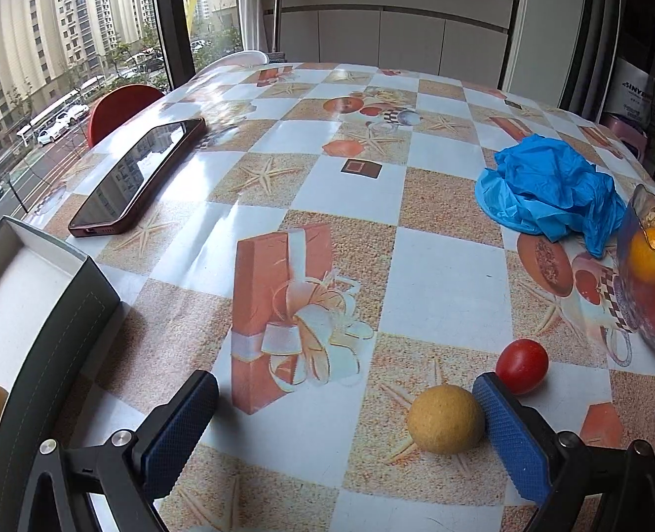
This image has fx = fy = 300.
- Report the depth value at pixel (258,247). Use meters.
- Roughly 0.160 m from the viewpoint.
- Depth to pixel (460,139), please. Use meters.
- 0.240 m.
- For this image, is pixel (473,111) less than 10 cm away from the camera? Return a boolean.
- False
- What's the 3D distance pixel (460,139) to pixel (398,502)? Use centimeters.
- It comes to 27.2 cm.
